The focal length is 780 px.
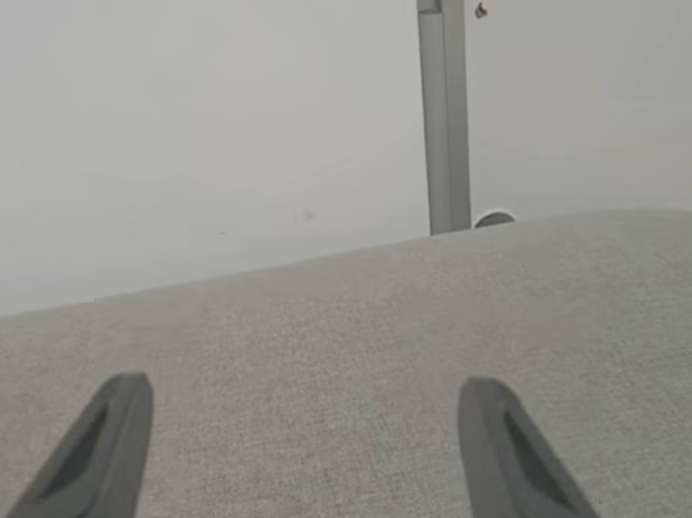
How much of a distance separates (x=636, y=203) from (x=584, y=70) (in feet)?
0.480

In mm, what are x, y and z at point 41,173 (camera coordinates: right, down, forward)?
(-219, -61, 554)

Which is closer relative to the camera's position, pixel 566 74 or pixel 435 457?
pixel 435 457

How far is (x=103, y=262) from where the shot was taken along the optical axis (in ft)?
1.945

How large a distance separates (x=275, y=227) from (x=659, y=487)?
39.8cm

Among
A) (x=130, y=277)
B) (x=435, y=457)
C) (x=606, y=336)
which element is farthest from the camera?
(x=130, y=277)

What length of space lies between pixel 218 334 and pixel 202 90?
24.8 centimetres

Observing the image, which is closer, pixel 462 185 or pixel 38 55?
pixel 38 55

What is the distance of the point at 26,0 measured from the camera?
0.505 m

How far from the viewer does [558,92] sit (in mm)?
685

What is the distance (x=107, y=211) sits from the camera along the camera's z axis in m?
0.577

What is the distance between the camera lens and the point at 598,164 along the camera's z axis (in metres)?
0.725

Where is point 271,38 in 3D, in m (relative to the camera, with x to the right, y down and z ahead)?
(-0.052, -0.156, 0.555)

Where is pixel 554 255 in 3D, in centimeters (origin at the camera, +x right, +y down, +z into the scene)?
(10.9, -0.1, 42.1)

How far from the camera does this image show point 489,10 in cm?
64.0

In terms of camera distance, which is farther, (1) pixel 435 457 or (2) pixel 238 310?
(2) pixel 238 310

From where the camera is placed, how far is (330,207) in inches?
24.36

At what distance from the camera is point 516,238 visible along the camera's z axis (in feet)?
1.472

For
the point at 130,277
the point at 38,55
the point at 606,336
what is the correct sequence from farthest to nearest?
the point at 130,277 > the point at 38,55 > the point at 606,336

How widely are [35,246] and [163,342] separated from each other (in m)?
0.259

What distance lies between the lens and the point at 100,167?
22.14 inches

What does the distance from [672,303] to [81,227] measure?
407 millimetres

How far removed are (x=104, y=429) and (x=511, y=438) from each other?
0.049 meters
